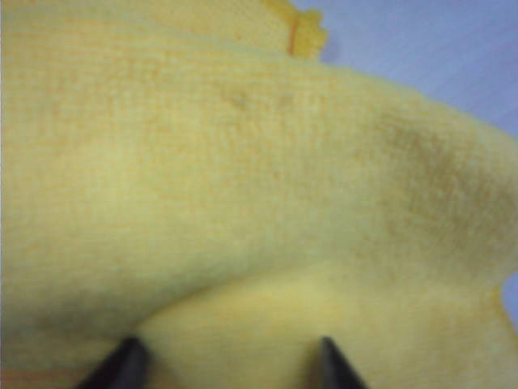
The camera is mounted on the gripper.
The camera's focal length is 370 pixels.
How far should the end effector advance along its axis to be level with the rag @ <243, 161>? Roughly 2.9 cm
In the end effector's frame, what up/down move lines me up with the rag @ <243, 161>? Up: 3.8 cm
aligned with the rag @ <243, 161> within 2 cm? Nope
